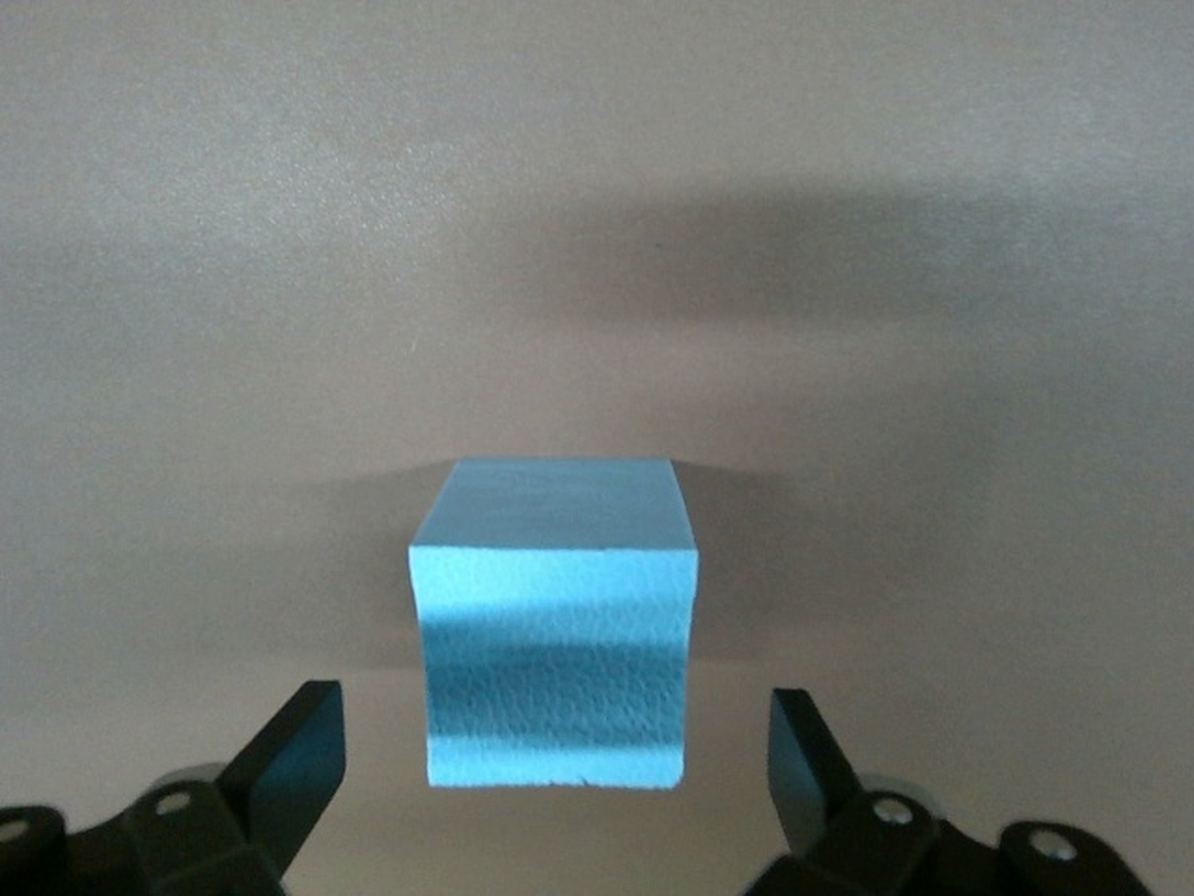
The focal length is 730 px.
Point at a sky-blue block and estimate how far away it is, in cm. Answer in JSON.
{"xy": [553, 564], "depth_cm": 14.3}
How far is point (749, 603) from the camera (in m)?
0.22
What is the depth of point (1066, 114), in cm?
17.9
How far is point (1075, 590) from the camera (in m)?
0.22
